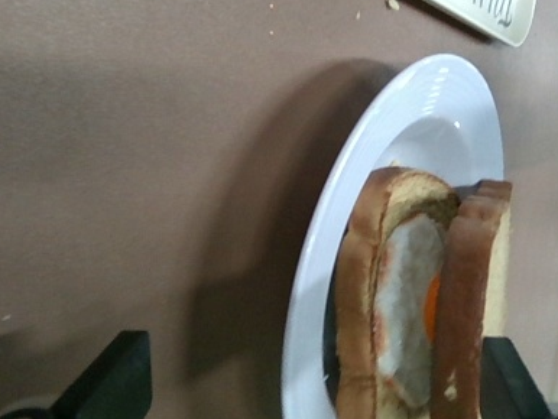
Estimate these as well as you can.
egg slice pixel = (402, 340)
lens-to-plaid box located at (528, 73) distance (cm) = not in view
